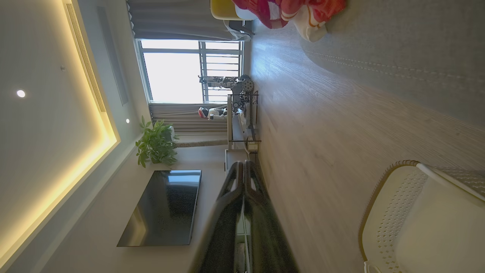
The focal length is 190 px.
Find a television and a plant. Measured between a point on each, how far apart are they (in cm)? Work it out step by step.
Television: pixel (160, 222), depth ≈ 221.4 cm
Plant: pixel (155, 144), depth ≈ 337.5 cm
Offset in the image plane ≈ 104.4 cm
Depth offset = 337.5 - 221.4 = 116.1 cm
Distance = √(offset in the image plane² + depth offset²) = √(104.4² + 116.1²) = 156.1 cm
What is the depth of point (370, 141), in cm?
59.8
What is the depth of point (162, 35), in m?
3.441
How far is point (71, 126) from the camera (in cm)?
266.6
